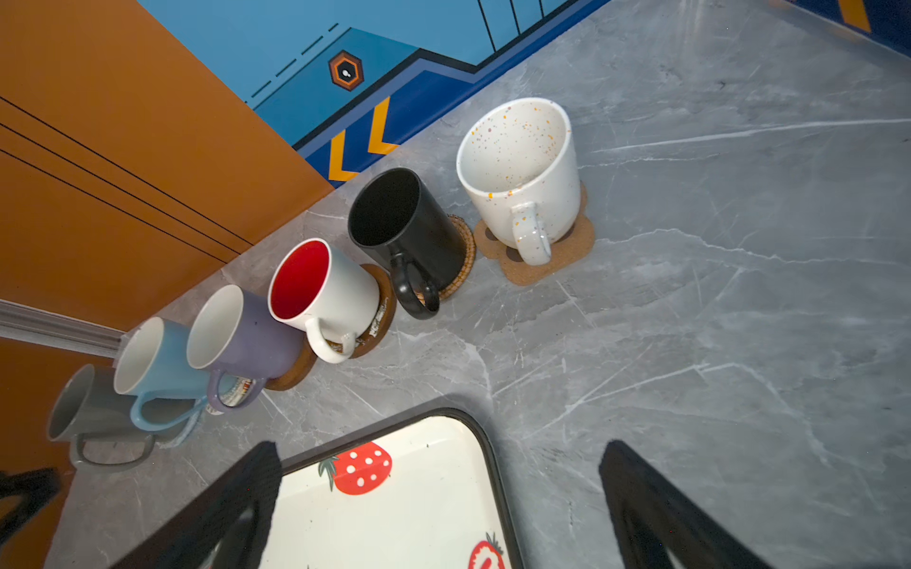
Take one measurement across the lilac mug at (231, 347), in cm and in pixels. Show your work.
Real span ≈ 10.6 cm
Edge pixels: (196, 316), (268, 379)
Apparent span = √((268 - 196)² + (379 - 316)²) = 96 px
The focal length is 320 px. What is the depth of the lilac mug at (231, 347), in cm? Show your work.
Depth = focal length · real span / apparent span = 320 · 10.6 / 96 = 35.3 cm
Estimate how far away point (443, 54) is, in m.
0.442
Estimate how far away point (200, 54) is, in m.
0.379
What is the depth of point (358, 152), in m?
0.522
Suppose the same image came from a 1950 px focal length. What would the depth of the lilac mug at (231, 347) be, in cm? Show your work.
Depth = focal length · real span / apparent span = 1950 · 10.6 / 96 = 215.3 cm
